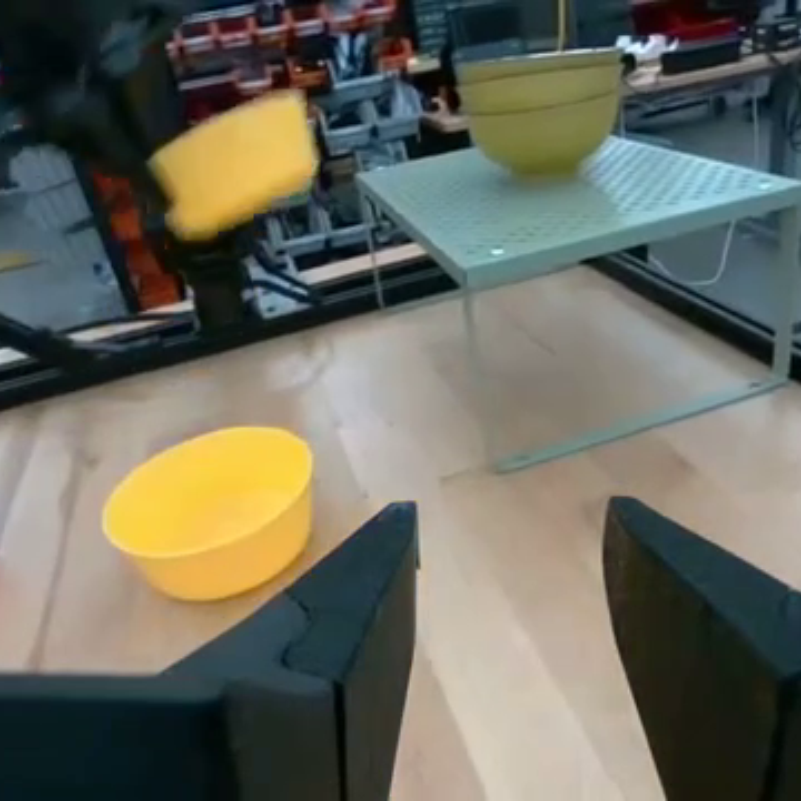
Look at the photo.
Give the horizontal offset in the image from the fingertips to the green stand near (610, 201).
(A) left 10.2 cm
(B) right 10.2 cm
B
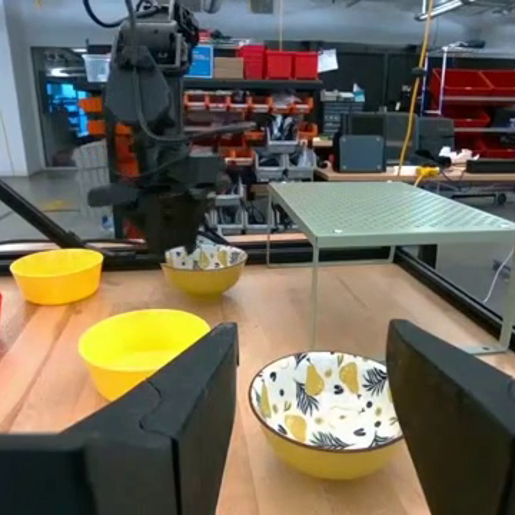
Give the horizontal offset in the image from the fingertips to the patterned bowl near (326, 408).
(A) left 4.0 cm
(B) right 4.0 cm
B
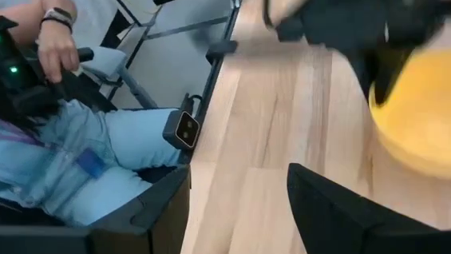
Give the horizontal offset in the image from the fingertips to the yellow bowl near (426, 121).
(A) left 20.6 cm
(B) right 20.6 cm
B
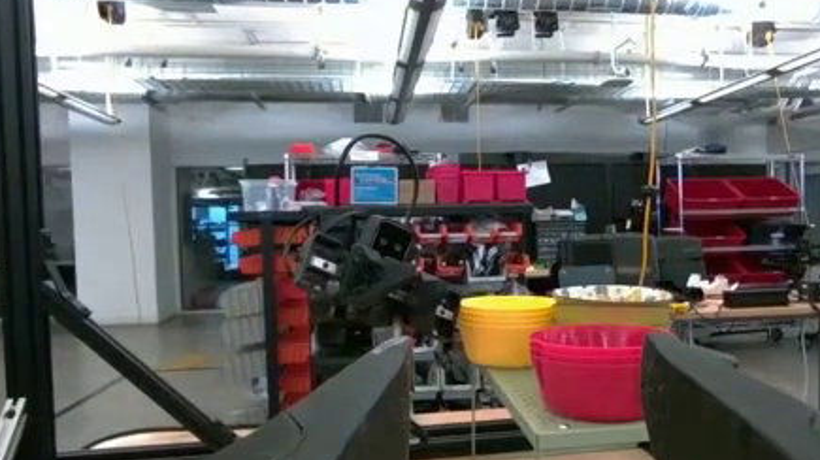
Give the horizontal offset in the image from the fingertips to the stacks near (583, 364).
(A) left 7.9 cm
(B) right 7.9 cm
B
